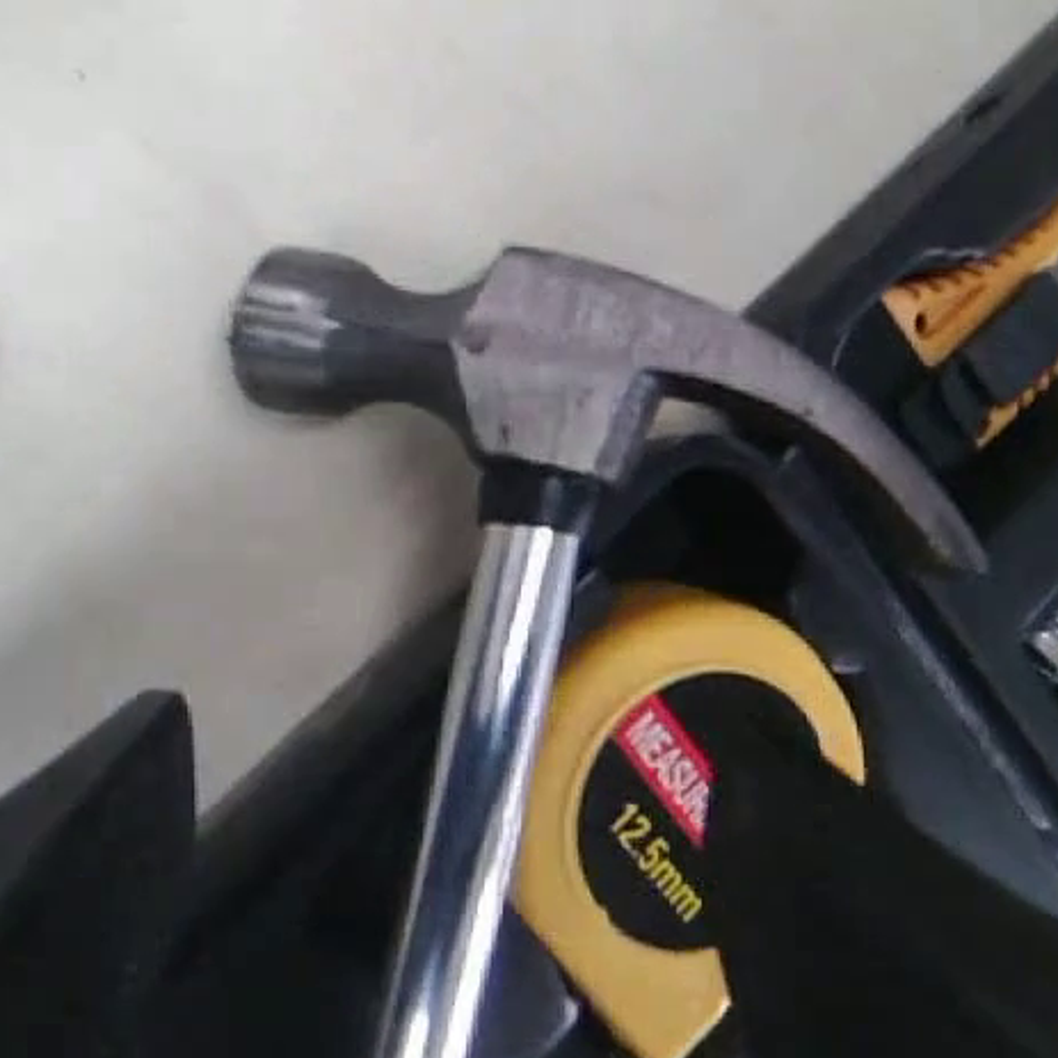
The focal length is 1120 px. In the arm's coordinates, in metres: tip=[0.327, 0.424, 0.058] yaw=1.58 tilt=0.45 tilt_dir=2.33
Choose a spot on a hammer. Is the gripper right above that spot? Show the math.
Hammer: pixel (579, 378)
Where the gripper would land: (335, 728)
Error right in the picture ~ 0.017 m
Error up in the picture ~ 0.048 m
Picture right, in the arm's axes = (cos(yaw), sin(yaw)) = (cos(1.58), sin(1.58)) = (-0.009, 1.000)
Picture up, in the arm's axes = (-sin(yaw), cos(yaw)) = (-1.000, -0.009)
Move = error right * picture right + error up * picture up = 0.017 * (-0.009, 1.000) + 0.048 * (-1.000, -0.009) = (-0.048, 0.017) m
Target = tip + move = (0.327, 0.424) + (-0.048, 0.017) = (0.279, 0.441) m
Length of the move = sqrt((-0.048)**2 + 0.017**2) = 0.051 m
Lined up (within 0.02 m)? 0.051 >= 0.02, so no
